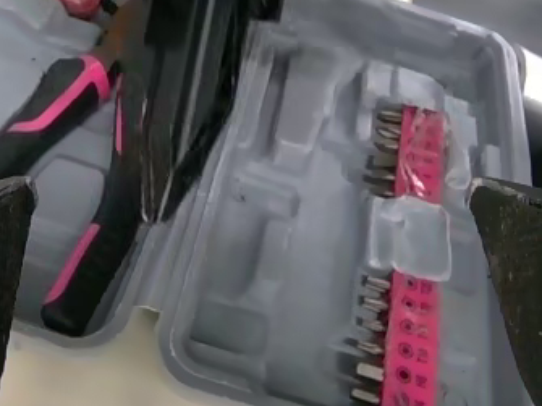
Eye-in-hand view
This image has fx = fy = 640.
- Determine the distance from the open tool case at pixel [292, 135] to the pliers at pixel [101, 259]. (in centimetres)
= 9.1
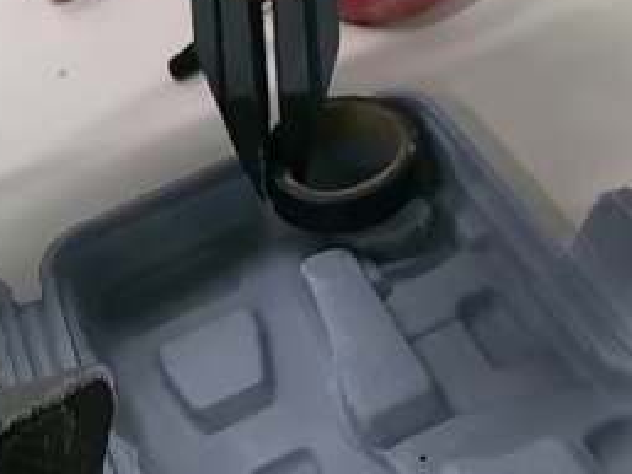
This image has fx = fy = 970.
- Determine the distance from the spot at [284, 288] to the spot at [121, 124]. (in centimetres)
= 10.7
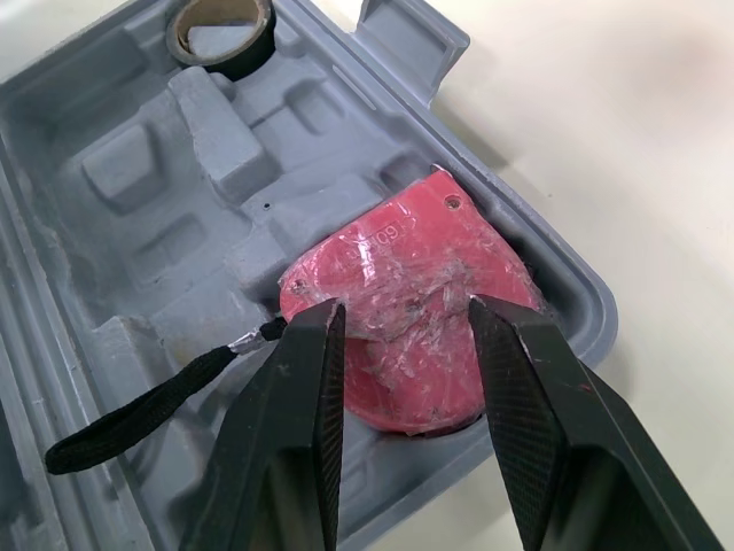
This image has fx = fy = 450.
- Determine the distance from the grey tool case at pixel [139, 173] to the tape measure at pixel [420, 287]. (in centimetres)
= 10.3
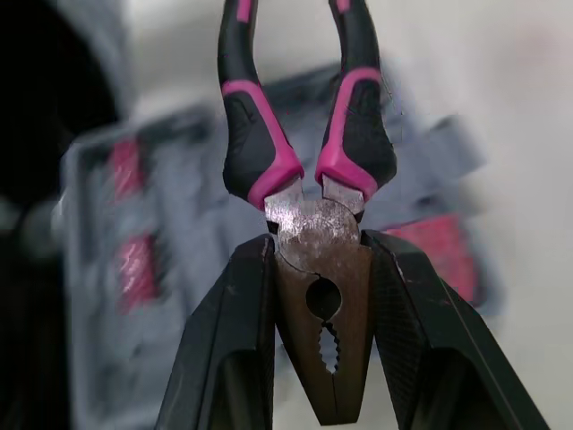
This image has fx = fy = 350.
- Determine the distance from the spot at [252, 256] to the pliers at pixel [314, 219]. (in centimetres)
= 1.9
